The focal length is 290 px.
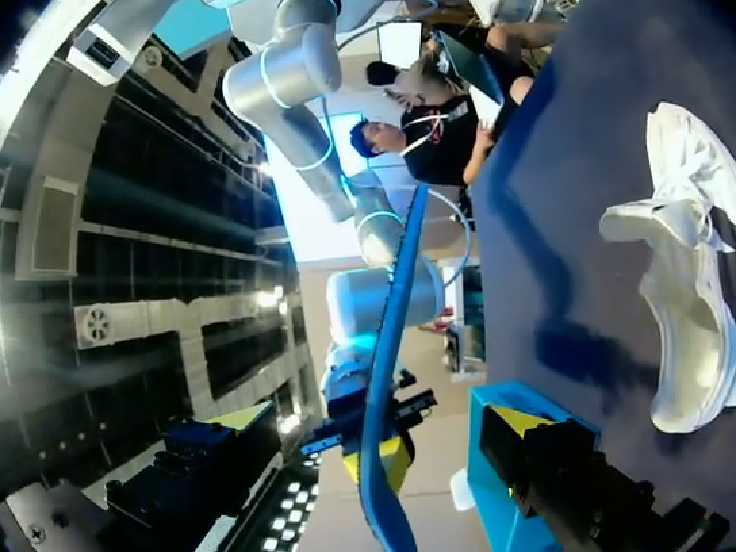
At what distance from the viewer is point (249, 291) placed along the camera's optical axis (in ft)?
17.59

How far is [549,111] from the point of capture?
0.38m

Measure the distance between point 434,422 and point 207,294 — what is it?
402.9 cm

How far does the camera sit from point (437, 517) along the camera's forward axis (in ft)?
5.08

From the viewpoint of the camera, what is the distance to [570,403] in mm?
389

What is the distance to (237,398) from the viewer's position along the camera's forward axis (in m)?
4.59

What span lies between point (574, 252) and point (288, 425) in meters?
7.03

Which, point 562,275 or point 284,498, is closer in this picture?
point 562,275

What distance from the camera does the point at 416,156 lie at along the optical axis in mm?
1415

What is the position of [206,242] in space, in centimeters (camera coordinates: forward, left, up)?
(437.8, 279.2, 62.1)

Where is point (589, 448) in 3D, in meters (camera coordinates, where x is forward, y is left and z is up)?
(0.051, -0.062, -0.047)

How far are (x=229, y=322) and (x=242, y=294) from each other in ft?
2.15

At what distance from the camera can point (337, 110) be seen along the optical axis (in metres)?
2.23

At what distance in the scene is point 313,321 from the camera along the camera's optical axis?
2.47m

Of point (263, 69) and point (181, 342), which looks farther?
point (181, 342)

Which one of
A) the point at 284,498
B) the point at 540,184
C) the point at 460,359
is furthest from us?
the point at 284,498

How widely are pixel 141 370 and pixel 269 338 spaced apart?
122.49 inches

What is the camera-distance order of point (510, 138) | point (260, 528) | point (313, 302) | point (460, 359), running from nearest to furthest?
1. point (510, 138)
2. point (460, 359)
3. point (313, 302)
4. point (260, 528)

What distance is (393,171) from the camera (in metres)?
2.14

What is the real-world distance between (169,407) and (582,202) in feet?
15.63

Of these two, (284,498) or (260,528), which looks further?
(284,498)

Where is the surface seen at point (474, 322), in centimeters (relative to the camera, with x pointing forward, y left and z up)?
(176.4, -69.4, -29.8)

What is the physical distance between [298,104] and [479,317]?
5.557 feet
